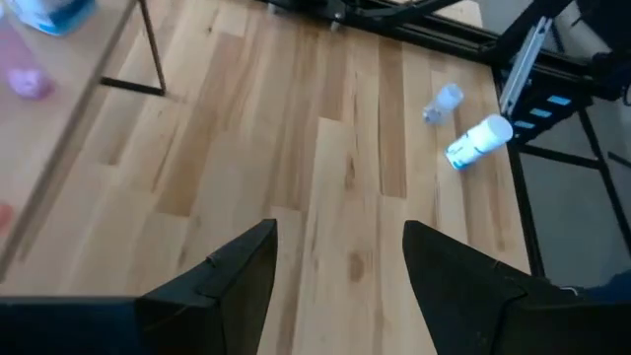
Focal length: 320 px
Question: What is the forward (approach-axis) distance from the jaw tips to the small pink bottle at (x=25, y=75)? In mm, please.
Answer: 123

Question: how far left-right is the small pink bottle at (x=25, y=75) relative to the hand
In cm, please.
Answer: left 20

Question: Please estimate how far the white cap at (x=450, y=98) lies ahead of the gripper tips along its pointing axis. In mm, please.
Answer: 362

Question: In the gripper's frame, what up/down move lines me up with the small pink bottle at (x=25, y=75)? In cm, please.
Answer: up 5

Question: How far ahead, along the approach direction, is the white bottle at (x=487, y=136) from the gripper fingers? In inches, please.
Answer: 12

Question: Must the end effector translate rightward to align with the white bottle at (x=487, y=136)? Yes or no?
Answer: yes

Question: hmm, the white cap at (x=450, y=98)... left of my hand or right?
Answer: right

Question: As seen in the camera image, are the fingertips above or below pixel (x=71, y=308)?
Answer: above

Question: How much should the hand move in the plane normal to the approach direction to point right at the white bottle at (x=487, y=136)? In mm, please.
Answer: right 207, then down 31

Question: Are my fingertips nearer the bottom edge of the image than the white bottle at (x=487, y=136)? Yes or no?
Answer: yes

